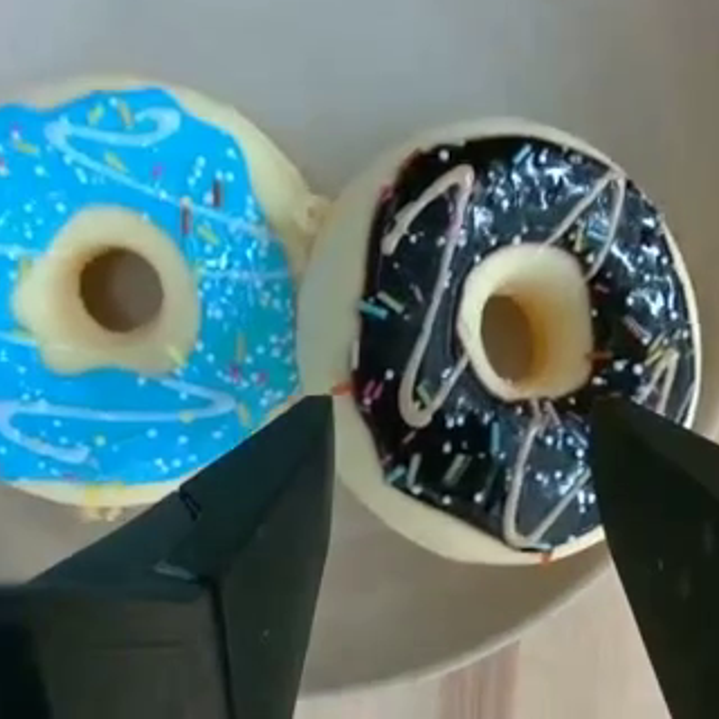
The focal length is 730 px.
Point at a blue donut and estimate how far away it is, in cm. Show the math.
Location: (106, 425)
Endpoints: (86, 95), (105, 483)
Size in the image = sqrt((105 - 86)**2 + (483 - 95)**2) = 388 px
Actual size ~ 7.1 cm
Depth = focal length * actual size / size in the image = 730 * 7.1 / 388 = 13.4 cm
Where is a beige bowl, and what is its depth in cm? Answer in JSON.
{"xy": [371, 23], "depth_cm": 15.9}
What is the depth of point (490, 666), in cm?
18.6
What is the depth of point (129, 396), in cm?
13.5
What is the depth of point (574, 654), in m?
0.19
